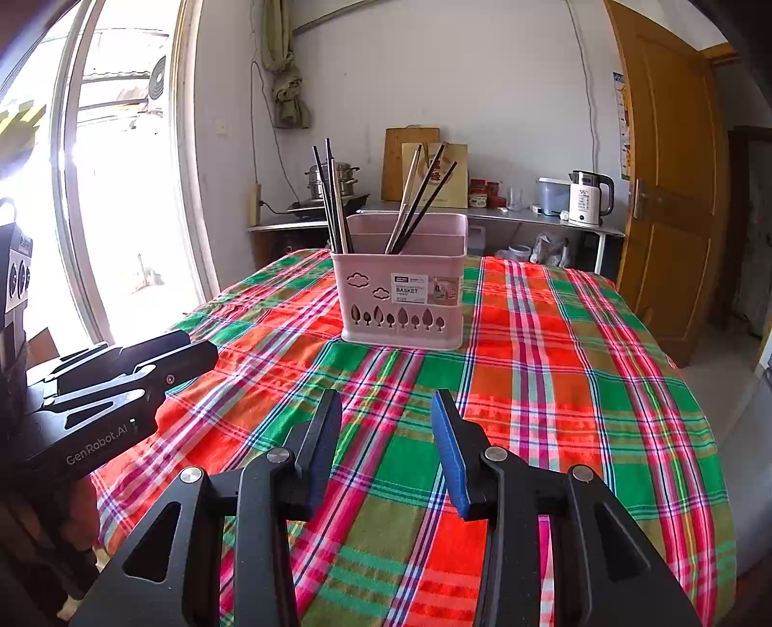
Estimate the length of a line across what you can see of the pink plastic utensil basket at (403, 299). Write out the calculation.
Real size ≈ 13.8 cm
Opposite edges: (335, 277), (462, 282)
Size in pixels = √((462 − 335)² + (282 − 277)²) = 127 px
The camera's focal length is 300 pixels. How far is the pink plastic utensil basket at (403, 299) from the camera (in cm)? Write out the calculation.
Distance from the camera = focal length × real size / size in pixels = 300 × 13.8 / 127 = 32.6 cm
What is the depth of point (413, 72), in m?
1.216
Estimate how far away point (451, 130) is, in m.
1.339
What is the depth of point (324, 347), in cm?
34.3
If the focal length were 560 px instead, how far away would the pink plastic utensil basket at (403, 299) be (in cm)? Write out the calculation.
Distance from the camera = focal length × real size / size in pixels = 560 × 13.8 / 127 = 60.9 cm
